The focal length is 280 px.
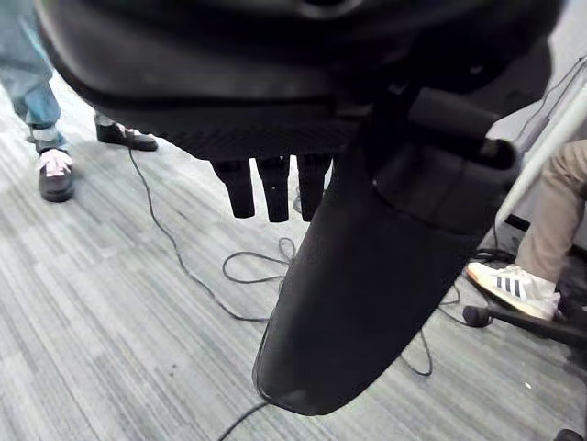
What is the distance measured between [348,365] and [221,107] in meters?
0.071

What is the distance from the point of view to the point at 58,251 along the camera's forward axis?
72.5 cm

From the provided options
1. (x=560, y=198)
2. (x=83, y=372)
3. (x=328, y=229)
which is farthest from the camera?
(x=560, y=198)

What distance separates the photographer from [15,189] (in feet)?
2.752

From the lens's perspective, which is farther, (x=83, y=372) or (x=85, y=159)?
(x=85, y=159)

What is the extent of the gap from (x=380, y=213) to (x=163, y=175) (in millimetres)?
1182

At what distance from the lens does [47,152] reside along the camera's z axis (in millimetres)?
888

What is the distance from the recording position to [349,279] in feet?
0.217

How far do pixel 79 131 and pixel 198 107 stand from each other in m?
1.474

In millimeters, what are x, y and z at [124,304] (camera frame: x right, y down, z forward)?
(-437, 172, 662)

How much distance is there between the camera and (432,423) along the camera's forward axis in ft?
2.085

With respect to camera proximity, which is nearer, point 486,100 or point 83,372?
point 486,100

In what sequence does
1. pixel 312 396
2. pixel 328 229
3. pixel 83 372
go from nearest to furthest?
pixel 328 229 → pixel 312 396 → pixel 83 372

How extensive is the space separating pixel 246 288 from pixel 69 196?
644 mm

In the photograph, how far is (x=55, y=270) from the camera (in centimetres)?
68.0

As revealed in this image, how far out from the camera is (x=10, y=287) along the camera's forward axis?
61.9cm

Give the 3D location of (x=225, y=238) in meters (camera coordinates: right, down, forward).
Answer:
(-0.270, 0.019, 0.915)

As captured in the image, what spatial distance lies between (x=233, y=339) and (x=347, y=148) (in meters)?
0.686

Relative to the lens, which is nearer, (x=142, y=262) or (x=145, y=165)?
(x=142, y=262)

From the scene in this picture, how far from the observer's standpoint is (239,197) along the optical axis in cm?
14.2

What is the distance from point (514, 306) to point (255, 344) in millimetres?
902

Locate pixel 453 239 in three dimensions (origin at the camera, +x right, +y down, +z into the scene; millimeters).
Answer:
(30, 1, 56)

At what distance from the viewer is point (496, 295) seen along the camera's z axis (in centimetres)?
102.6
